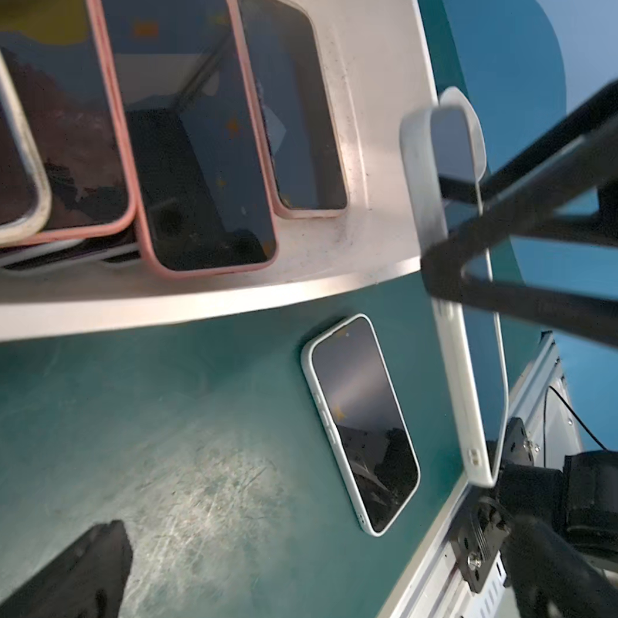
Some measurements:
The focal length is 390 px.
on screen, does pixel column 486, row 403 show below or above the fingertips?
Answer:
Above.
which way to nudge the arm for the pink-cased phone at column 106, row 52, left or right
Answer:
Left.
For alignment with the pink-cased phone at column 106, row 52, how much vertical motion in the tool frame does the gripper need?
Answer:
10.1 centimetres up.
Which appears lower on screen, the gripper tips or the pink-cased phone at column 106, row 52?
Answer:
The gripper tips.
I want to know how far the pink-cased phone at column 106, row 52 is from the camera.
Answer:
About 16.5 centimetres.
